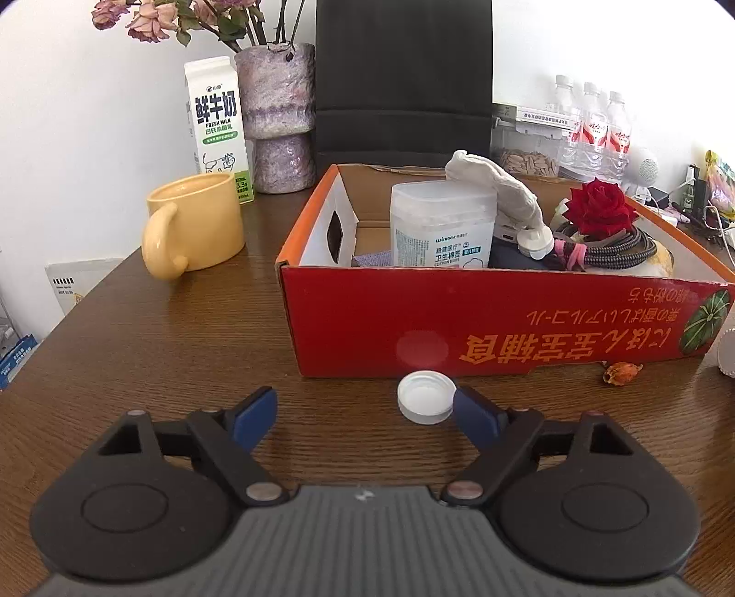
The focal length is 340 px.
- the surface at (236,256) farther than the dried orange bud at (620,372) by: 16.2 cm
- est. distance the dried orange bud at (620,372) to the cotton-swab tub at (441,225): 14.5 cm
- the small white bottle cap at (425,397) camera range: 16.4 cm
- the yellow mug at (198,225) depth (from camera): 28.3 cm
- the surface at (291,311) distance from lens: 15.6 cm
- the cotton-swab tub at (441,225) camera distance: 18.8 cm
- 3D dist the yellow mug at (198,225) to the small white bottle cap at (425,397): 24.9 cm
